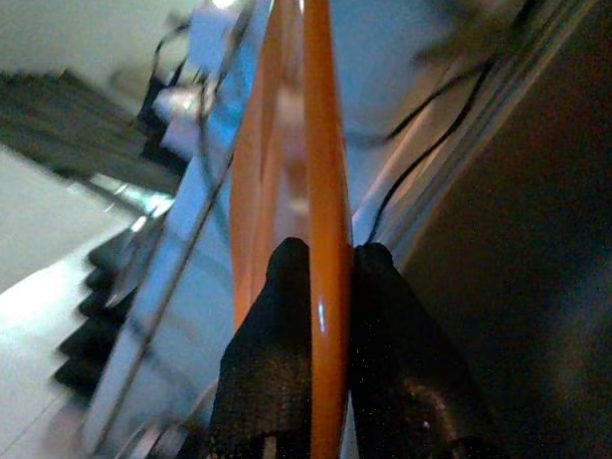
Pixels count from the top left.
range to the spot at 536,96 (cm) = 27
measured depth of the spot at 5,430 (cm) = 76
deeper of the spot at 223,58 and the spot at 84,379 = spot at 84,379
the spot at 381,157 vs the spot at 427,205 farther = spot at 381,157
